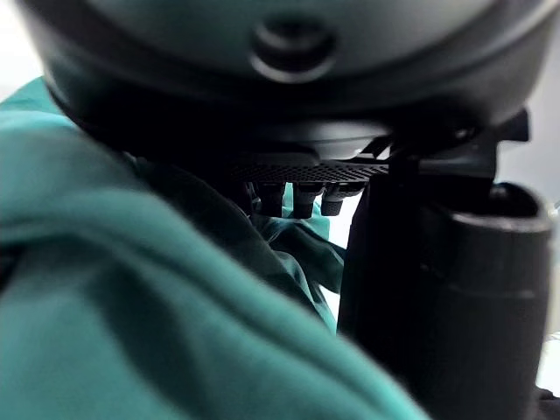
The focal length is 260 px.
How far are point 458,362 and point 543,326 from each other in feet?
0.06

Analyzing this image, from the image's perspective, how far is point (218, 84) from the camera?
0.05 m

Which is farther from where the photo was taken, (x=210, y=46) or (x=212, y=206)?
(x=212, y=206)

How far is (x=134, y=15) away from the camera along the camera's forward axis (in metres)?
0.04

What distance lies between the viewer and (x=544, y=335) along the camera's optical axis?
0.05 metres

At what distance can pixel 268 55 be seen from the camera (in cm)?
4.3

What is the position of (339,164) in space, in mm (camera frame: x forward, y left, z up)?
(71, -13, 16)

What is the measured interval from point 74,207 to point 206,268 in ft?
0.09

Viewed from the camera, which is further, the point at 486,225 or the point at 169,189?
the point at 169,189

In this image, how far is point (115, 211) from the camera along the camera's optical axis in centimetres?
5.2

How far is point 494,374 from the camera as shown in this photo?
0.153ft

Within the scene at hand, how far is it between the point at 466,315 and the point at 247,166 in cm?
6.4

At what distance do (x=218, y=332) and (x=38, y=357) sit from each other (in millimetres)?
28

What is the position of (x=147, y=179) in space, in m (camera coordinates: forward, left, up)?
(0.076, 0.042, 0.013)

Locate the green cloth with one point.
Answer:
(131, 332)

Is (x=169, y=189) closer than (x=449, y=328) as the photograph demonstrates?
No

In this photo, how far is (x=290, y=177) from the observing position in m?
0.09

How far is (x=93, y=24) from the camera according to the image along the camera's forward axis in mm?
39
